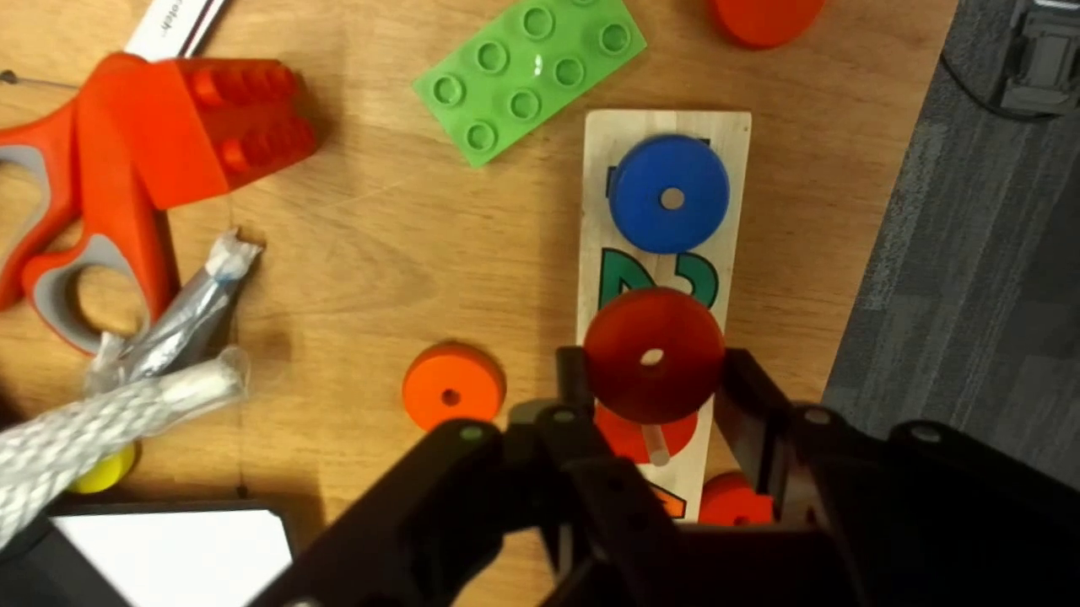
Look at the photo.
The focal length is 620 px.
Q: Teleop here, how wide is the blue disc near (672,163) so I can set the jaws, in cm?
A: About 3.8 centimeters, judging by the image.
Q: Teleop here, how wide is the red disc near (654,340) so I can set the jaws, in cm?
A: About 3.5 centimeters, judging by the image.
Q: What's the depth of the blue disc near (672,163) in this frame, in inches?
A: About 7.6 inches from the camera.
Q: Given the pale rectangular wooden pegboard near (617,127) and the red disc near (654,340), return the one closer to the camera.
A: the red disc
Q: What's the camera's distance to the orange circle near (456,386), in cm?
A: Around 23.4 centimeters.
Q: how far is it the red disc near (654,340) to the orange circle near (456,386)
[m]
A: I'd say 0.100 meters.
